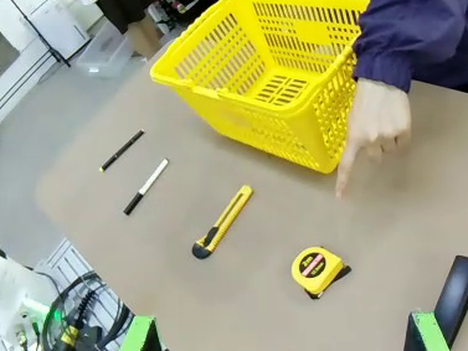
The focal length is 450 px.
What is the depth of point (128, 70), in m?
3.158
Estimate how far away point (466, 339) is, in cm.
48.4
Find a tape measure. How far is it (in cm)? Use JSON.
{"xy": [318, 269], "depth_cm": 59.8}
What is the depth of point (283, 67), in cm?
89.9
